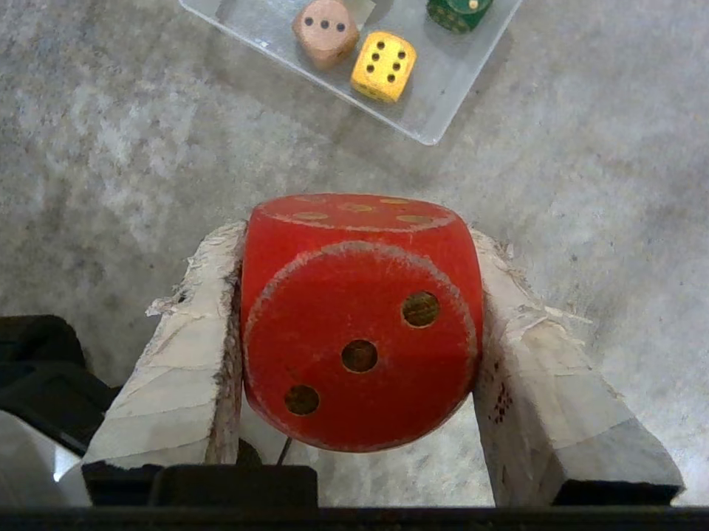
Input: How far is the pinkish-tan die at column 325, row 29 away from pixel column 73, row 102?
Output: roughly 11.1 inches
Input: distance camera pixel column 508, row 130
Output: roughly 20.2 inches
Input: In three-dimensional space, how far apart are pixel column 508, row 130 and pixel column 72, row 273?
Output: roughly 19.9 inches
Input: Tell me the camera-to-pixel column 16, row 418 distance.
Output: roughly 11.2 inches
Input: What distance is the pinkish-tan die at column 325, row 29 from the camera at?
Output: roughly 17.2 inches
